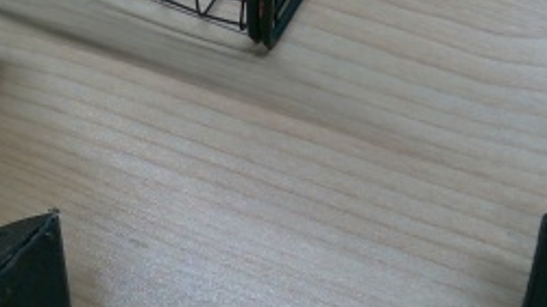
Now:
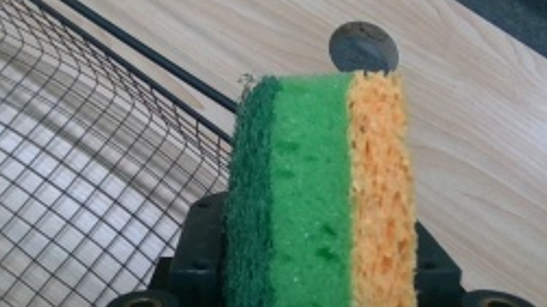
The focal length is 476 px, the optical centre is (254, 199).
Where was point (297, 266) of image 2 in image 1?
moved
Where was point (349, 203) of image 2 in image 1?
moved
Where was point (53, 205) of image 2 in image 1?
out of view
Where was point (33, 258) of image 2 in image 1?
out of view
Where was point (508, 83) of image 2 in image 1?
out of view
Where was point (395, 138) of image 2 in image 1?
moved
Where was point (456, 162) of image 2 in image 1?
out of view
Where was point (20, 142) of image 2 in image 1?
out of view
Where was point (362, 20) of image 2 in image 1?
out of view
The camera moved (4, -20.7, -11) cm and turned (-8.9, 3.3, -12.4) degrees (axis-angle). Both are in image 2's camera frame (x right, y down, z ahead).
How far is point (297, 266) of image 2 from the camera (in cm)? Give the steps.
Same point in image 1: it moved, so can't triangulate
Depth by eye: about 6.5 cm
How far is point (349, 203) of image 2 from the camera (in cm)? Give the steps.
Same point in image 1: it moved, so can't triangulate
Depth by eye: about 6.7 cm
